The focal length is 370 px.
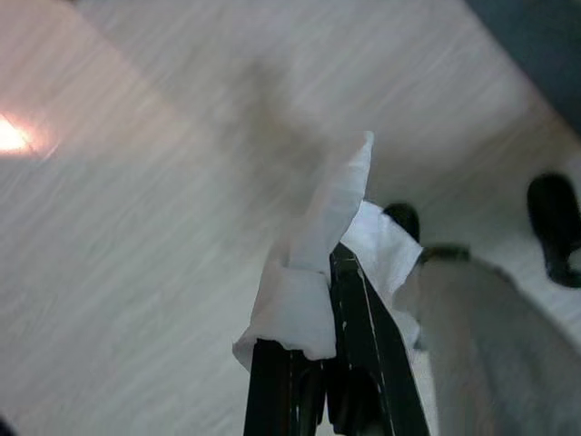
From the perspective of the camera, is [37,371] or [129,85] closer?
[129,85]

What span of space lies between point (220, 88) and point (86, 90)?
0.254 metres

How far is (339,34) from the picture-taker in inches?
23.46

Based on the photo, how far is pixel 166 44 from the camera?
636mm

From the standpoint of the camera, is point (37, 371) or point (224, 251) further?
point (37, 371)

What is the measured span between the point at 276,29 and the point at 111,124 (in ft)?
1.125

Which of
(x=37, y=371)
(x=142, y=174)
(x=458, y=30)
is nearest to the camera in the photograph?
(x=458, y=30)

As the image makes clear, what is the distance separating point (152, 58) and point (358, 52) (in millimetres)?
358

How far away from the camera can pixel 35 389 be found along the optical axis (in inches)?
31.52

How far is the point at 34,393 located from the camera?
80.3cm

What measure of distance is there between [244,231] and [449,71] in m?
0.432

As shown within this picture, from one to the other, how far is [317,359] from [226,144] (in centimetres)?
61.2

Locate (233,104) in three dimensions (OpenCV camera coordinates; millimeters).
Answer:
(-105, -193, 635)

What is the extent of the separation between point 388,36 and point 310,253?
60.4 centimetres

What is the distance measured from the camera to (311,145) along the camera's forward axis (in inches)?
24.74

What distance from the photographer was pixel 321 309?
2.78 inches

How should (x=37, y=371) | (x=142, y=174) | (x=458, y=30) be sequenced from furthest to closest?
(x=37, y=371)
(x=142, y=174)
(x=458, y=30)

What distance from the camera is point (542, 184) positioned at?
1.896ft

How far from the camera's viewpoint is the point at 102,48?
65.2 centimetres

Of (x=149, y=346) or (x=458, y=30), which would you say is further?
(x=149, y=346)

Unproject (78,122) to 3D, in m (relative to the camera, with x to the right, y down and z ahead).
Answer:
(-0.401, -0.175, 0.677)

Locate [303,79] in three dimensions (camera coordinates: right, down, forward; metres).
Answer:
(0.016, -0.229, 0.614)

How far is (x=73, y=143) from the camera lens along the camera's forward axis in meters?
0.683
